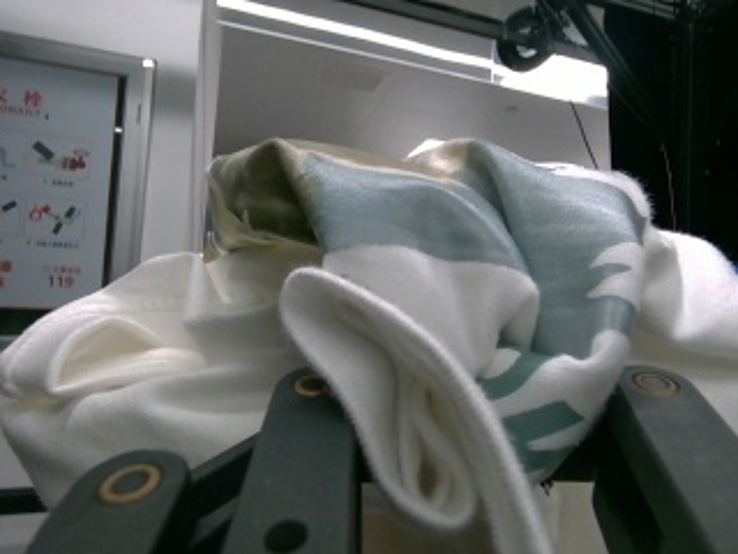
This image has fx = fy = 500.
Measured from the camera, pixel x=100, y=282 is 4.4 ft away.
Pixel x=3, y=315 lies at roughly 4.1 ft from the camera.
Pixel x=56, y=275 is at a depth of 4.2 ft.
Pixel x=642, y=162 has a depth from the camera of 4.9 ft.
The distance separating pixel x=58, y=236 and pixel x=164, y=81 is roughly 1.7 ft.
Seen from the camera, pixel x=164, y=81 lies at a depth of 4.8 ft.
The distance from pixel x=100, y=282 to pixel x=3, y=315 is 0.7 ft.
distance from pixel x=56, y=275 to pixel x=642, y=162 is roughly 5.5 ft
